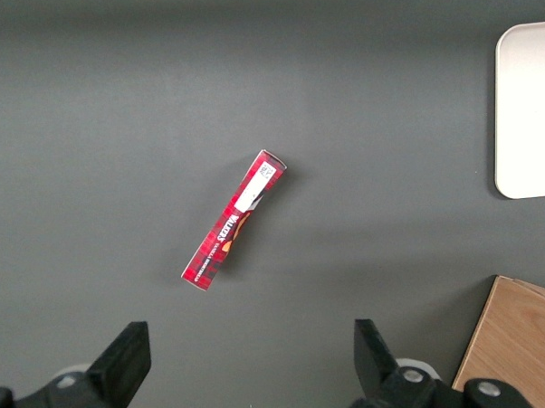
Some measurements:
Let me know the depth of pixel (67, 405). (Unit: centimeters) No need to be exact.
9
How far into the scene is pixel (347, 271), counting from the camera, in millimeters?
581
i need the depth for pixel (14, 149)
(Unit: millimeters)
549
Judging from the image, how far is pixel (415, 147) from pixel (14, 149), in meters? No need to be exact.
0.63
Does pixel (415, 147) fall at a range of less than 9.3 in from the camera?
No.
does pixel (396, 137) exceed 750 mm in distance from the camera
No.
